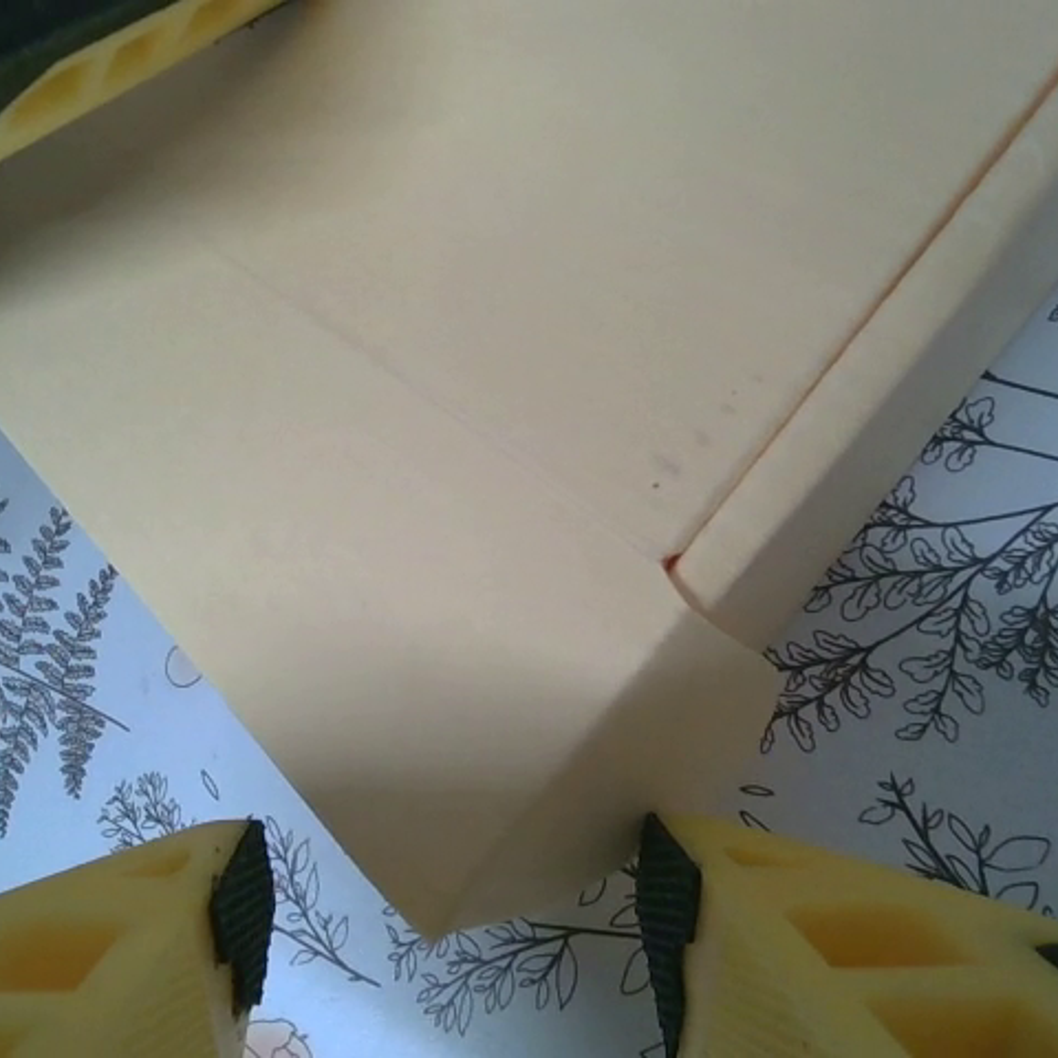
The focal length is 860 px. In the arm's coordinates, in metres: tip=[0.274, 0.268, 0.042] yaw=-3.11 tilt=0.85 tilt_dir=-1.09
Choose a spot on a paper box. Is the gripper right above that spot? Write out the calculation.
Paper box: pixel (417, 320)
Spot straight below the gripper: (455, 856)
Offset right in the image ≈ 0.003 m
Offset up in the image ≈ 0.057 m
Image right, in the arm's axes = (cos(yaw), sin(yaw)) = (cos(-3.11), sin(-3.11)) = (-1.000, -0.032)
Image up, in the arm's axes = (-sin(yaw), cos(yaw)) = (0.032, -1.000)
Move = offset right * image right + offset up * image up = 0.003 * (-1.000, -0.032) + 0.057 * (0.032, -1.000) = (-0.001, -0.057) m
Goal = tip + move = (0.274, 0.268) + (-0.001, -0.057) = (0.273, 0.211) m
Length of the move = sqrt((-0.001)^2 + (-0.057)^2) = 0.057 m
Lined up (within 0.02 m)? 0.057 >= 0.02, so no
